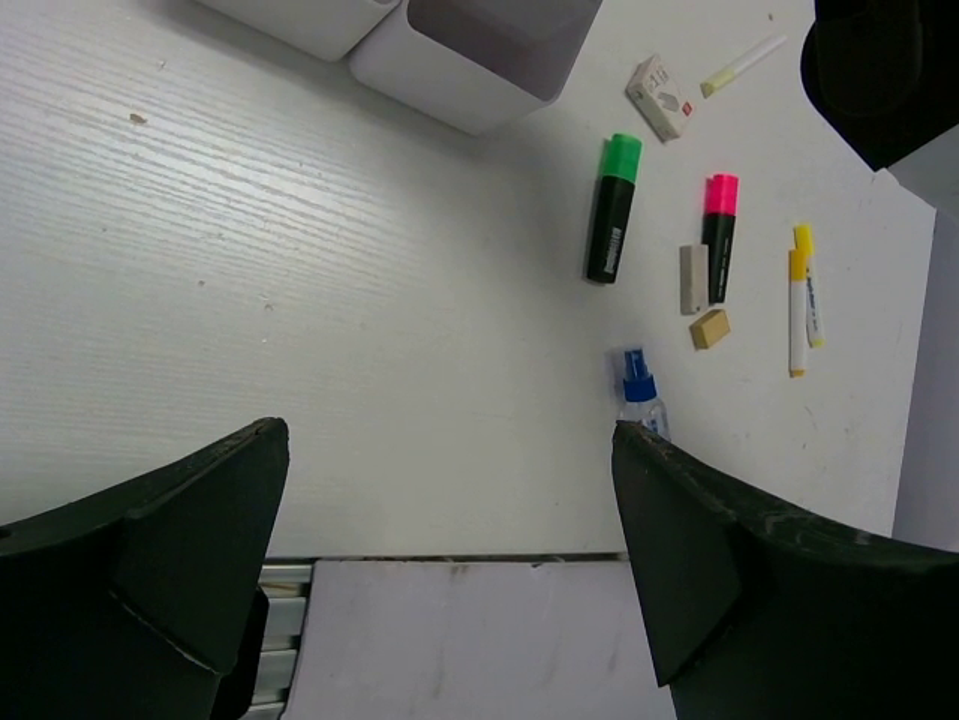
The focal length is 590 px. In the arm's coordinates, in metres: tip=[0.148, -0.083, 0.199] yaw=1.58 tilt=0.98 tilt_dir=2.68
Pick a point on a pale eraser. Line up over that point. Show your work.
Pale eraser: pixel (694, 255)
Spot straight below the gripper: (256, 382)
Gap right in the image ~ 0.336 m
Gap up in the image ~ 0.090 m
Image right, in the arm's axes = (cos(yaw), sin(yaw)) = (cos(1.58), sin(1.58)) = (-0.009, 1.000)
Image up, in the arm's axes = (-sin(yaw), cos(yaw)) = (-1.000, -0.009)
Move = gap right * image right + gap up * image up = 0.336 * (-0.009, 1.000) + 0.090 * (-1.000, -0.009) = (-0.093, 0.335) m
Target = tip + move = (0.148, -0.083) + (-0.093, 0.335) = (0.055, 0.252) m
Length of the move = sqrt((-0.093)**2 + 0.335**2) = 0.348 m
Lined up to begin with (within 0.02 m)? 0.348 >= 0.02, so no
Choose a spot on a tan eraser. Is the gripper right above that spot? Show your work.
Tan eraser: pixel (711, 329)
Spot straight below the gripper: (256, 382)
Gap right in the image ~ 0.358 m
Gap up in the image ~ 0.032 m
Image right, in the arm's axes = (cos(yaw), sin(yaw)) = (cos(1.58), sin(1.58)) = (-0.009, 1.000)
Image up, in the arm's axes = (-sin(yaw), cos(yaw)) = (-1.000, -0.009)
Move = gap right * image right + gap up * image up = 0.358 * (-0.009, 1.000) + 0.032 * (-1.000, -0.009) = (-0.035, 0.358) m
Target = tip + move = (0.148, -0.083) + (-0.035, 0.358) = (0.113, 0.275) m
Length of the move = sqrt((-0.035)**2 + 0.358**2) = 0.360 m
Lined up (within 0.02 m)? 0.360 >= 0.02, so no
